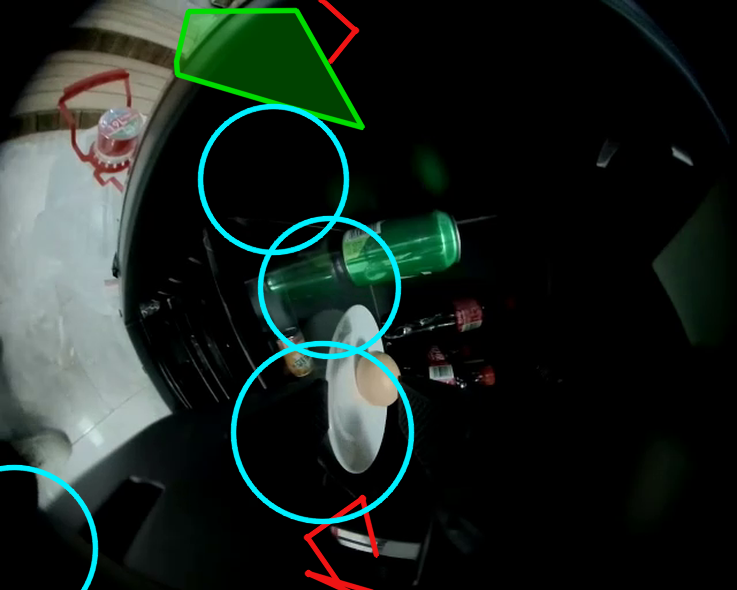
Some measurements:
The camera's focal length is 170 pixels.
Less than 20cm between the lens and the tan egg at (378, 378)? Yes
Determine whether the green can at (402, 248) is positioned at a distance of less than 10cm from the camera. No
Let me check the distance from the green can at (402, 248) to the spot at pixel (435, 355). 17.6cm
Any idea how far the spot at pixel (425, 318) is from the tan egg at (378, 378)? 15.4cm
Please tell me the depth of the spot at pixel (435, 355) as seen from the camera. 24.2cm
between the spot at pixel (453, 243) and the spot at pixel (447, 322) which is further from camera The spot at pixel (447, 322)
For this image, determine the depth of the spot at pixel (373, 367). 14.4cm
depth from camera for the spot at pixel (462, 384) 20.3cm
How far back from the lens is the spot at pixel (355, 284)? 17.8cm
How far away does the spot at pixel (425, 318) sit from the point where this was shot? 26.6cm
